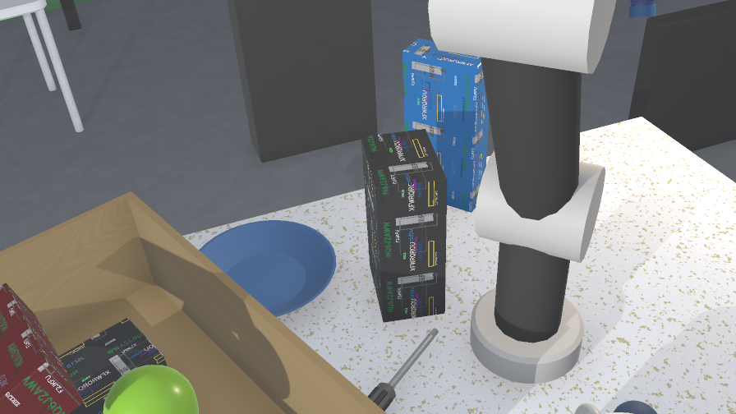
Please report the distance between the lens and the plate at (275, 262). A rough figure will do. Write numbers in words.

eighty-two centimetres

Quick one: the surface at (202, 258) or the surface at (310, 351), which is farther out from the camera?

the surface at (202, 258)

Straight-line distance, the plate at (275, 262) to the box at (406, 223)? A rough figure will do. Write numbers in words.

twenty-one centimetres

From the camera's viewpoint, is the box at (406, 223) closer in than the surface at (292, 340)? Yes or no?

no

Who's farther from the camera here, the surface at (347, 144) or the surface at (587, 215)?

the surface at (347, 144)

Estimate how far from the lens the surface at (14, 374) is. A rough figure will do. Write numbers in words.

forty-seven centimetres

The surface at (202, 258) from the surface at (310, 351), distance? A rough figure will do. Write numbers in words.

sixteen centimetres

